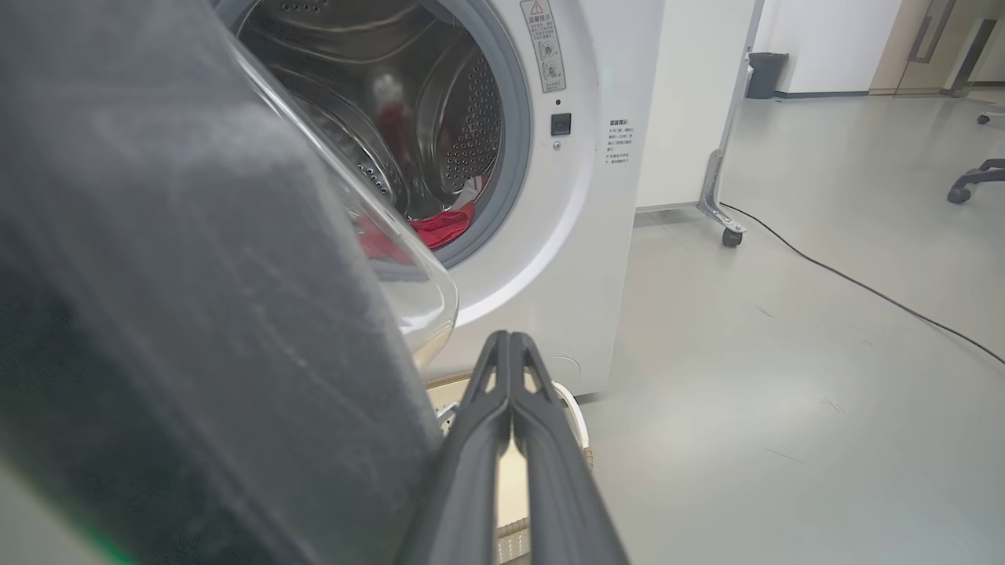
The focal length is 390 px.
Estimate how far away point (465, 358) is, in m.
0.502
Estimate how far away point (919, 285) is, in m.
0.928
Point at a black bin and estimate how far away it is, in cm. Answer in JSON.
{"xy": [765, 74], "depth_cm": 215.3}
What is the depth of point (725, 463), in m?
0.595
